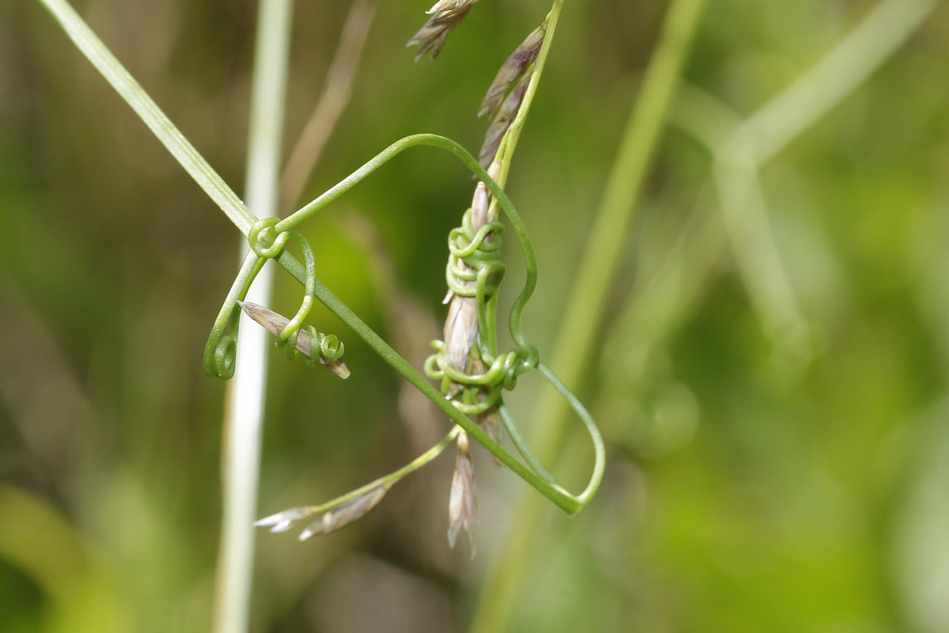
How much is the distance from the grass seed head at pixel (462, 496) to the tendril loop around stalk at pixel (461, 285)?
Around 1.5 cm.

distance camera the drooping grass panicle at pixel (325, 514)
Around 7.6 cm.

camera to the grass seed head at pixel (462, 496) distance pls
Around 7.8 cm.

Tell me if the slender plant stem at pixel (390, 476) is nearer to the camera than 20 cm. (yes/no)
Yes.

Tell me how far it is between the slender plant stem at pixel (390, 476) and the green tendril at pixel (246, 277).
Around 1.9 cm.

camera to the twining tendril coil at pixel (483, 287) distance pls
Around 7.1 cm.

